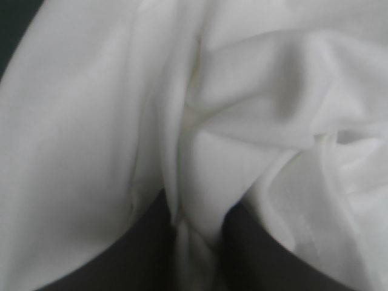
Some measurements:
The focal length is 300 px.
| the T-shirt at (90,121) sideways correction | 4.2 cm to the left |
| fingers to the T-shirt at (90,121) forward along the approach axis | 0.9 cm |
